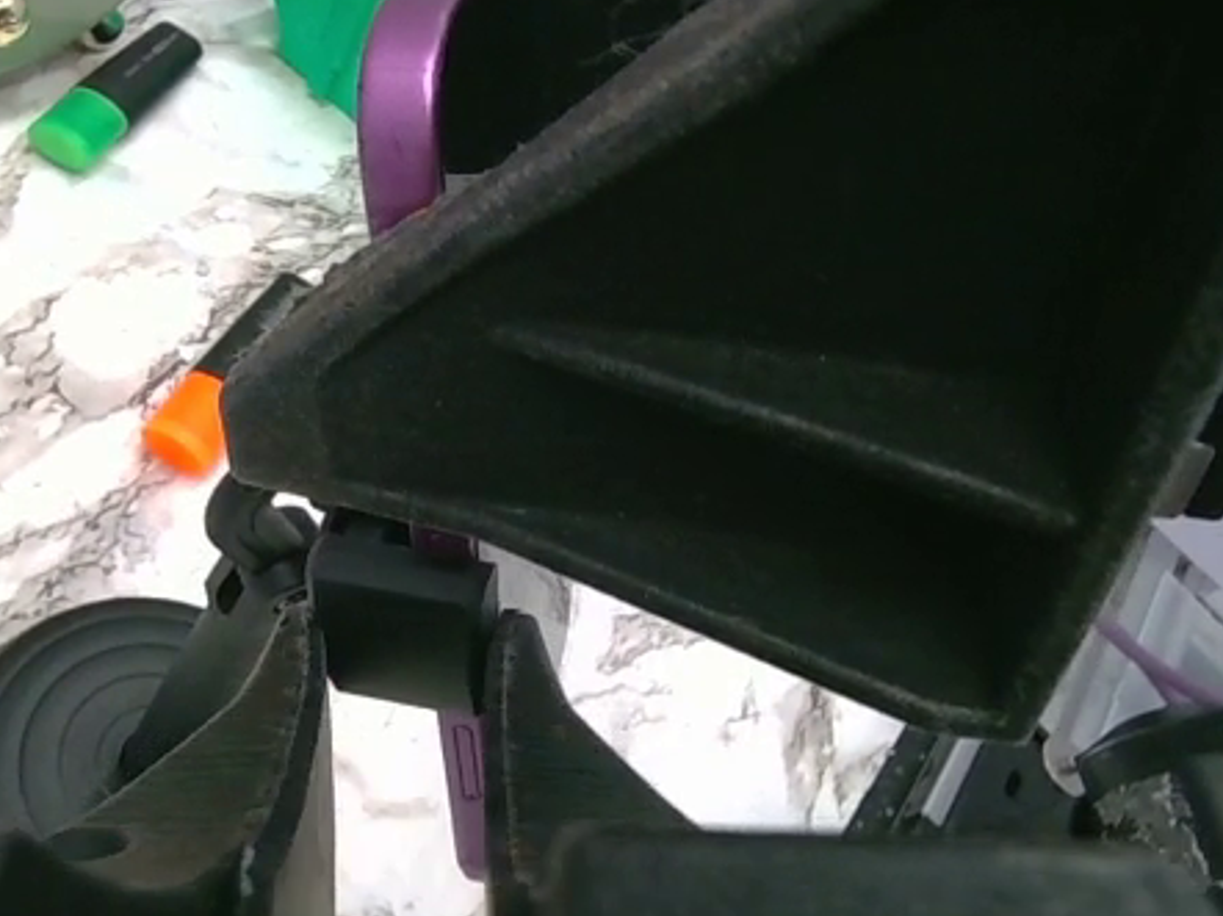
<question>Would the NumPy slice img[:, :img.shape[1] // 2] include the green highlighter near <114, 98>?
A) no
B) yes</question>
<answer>B</answer>
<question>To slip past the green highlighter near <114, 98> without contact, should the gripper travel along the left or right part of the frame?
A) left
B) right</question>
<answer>B</answer>
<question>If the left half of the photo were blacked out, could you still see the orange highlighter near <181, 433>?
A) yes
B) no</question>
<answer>B</answer>
